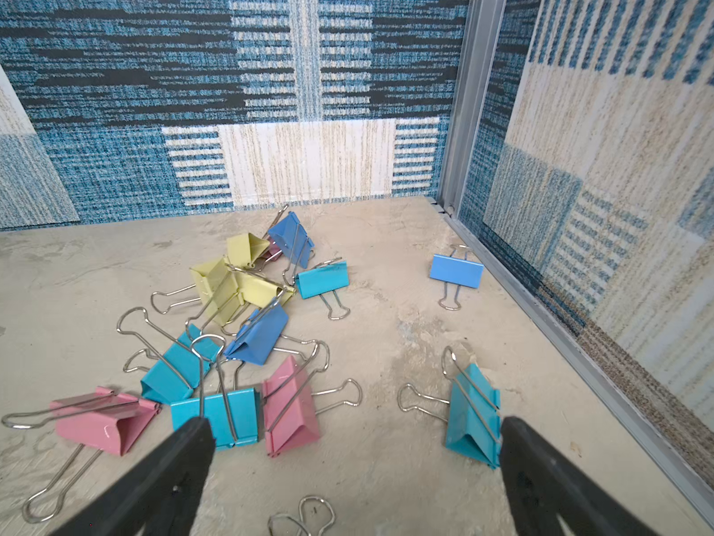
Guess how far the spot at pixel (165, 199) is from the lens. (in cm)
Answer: about 44.4 centimeters
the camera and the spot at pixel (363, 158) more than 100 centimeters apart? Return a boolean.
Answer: false
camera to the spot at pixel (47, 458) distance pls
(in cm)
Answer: about 19.1 centimeters
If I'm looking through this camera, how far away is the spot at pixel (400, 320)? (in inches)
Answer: about 11.3 inches
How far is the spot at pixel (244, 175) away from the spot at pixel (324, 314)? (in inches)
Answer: about 10.6 inches
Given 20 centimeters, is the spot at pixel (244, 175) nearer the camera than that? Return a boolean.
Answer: false
